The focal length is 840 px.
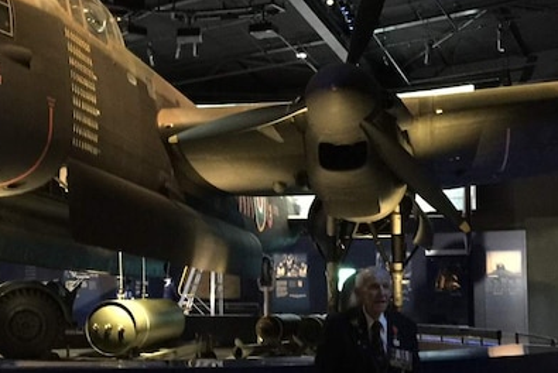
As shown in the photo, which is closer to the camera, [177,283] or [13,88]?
[13,88]

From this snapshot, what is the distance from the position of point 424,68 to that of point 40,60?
23376mm

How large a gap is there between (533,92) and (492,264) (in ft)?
59.2

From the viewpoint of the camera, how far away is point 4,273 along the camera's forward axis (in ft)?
75.5

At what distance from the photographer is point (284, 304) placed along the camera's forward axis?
29.0 metres

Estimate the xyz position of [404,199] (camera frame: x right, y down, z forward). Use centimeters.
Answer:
(172, 18, 1208)

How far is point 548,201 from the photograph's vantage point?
1090 inches

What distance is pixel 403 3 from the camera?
2415 centimetres

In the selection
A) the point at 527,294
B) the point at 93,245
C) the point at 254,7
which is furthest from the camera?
the point at 527,294

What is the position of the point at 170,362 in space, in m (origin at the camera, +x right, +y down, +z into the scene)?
(-1.09, 1.76, 8.37)

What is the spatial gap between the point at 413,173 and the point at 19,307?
6.45 meters

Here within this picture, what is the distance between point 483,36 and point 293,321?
1376 cm

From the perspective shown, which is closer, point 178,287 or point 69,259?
point 69,259

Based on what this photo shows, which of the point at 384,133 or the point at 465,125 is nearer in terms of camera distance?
the point at 384,133

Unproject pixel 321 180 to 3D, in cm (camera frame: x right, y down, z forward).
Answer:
(48, -8, 997)

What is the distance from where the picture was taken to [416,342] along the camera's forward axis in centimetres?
489

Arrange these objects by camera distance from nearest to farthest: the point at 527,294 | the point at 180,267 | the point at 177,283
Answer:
the point at 180,267, the point at 177,283, the point at 527,294

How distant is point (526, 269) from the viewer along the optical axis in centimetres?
2739

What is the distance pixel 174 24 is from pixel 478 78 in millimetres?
10591

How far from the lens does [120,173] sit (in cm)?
1025

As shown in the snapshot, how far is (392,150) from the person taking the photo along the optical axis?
30.0 ft

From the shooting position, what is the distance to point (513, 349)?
10.8 metres

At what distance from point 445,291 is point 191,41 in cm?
1169
